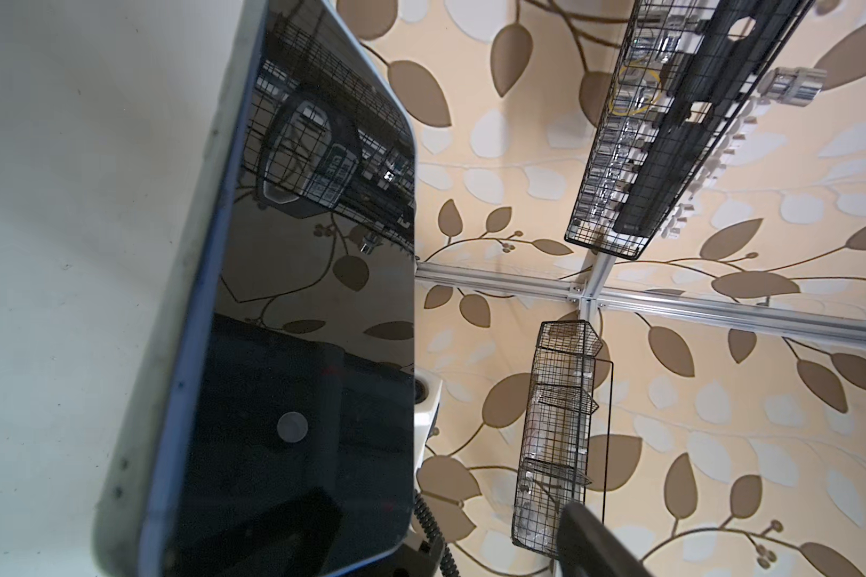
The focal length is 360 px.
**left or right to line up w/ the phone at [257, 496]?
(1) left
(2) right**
(1)

